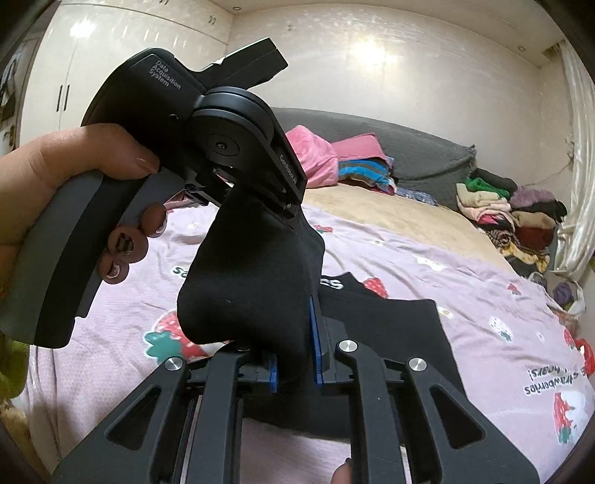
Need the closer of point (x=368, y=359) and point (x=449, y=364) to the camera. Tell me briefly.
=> point (x=368, y=359)
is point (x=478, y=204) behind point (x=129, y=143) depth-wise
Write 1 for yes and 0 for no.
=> 1
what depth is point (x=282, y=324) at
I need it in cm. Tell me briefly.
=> Somewhere near 8.4 cm.
